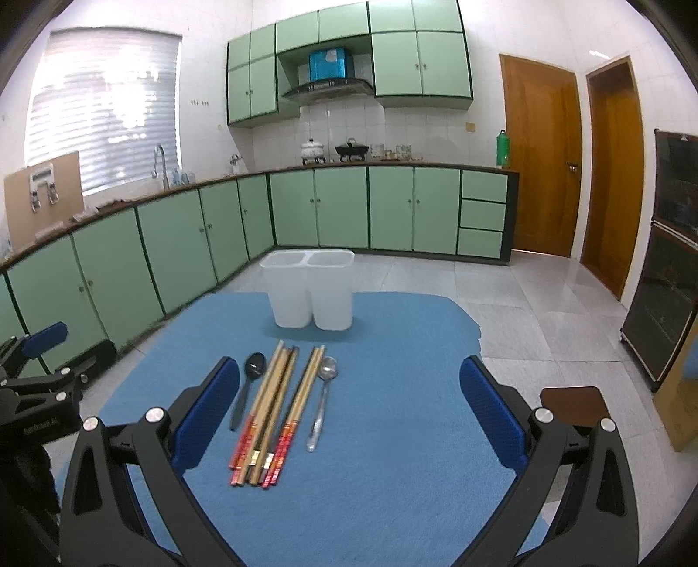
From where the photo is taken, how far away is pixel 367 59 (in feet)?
6.174

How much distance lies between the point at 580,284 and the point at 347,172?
2.121m

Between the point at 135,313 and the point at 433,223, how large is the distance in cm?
211.4

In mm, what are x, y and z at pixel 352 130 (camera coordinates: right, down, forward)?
(18, -1500, 2277)

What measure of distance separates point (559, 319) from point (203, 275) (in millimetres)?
2251

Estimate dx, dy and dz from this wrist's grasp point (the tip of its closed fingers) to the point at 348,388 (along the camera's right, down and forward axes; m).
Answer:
(-0.004, 0.097, 0.203)

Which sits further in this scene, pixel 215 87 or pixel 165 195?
pixel 215 87

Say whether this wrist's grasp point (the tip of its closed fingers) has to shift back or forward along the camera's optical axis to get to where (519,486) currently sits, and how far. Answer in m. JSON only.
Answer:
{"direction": "back", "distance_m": 0.091}

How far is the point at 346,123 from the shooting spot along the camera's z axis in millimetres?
2257

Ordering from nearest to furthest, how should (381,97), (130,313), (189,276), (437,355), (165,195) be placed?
(437,355), (130,313), (165,195), (189,276), (381,97)

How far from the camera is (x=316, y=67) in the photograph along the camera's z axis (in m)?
1.811

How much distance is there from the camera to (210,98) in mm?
1824

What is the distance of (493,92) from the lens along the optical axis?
67.04 inches

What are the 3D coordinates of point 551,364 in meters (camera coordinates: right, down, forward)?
(0.913, 0.358, 0.926)

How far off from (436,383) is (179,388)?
0.370 m

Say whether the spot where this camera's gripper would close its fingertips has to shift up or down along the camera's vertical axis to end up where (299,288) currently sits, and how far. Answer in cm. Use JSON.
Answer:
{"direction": "up", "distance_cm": 3.2}

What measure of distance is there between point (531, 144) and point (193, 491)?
9.474 ft

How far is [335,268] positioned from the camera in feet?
1.288

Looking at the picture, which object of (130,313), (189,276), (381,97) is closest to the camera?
(130,313)

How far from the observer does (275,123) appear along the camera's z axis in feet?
7.948

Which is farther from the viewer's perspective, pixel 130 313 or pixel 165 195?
pixel 165 195

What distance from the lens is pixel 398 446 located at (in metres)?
0.248

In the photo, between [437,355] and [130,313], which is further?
[130,313]

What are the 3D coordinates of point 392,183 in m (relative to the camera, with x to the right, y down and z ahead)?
(0.324, -0.781, 1.927)

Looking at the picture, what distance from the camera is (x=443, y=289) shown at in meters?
1.625

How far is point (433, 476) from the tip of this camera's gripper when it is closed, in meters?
0.192

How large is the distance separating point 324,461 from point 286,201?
227.9 cm
